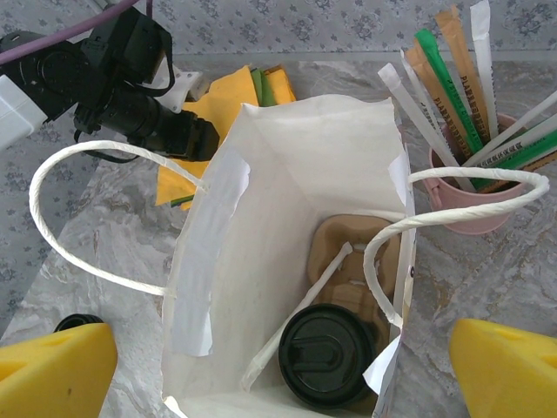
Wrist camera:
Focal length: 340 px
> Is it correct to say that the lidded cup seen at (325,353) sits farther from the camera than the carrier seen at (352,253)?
no
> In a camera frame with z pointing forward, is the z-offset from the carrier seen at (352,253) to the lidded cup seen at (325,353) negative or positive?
negative
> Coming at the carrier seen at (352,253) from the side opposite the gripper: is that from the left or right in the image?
right
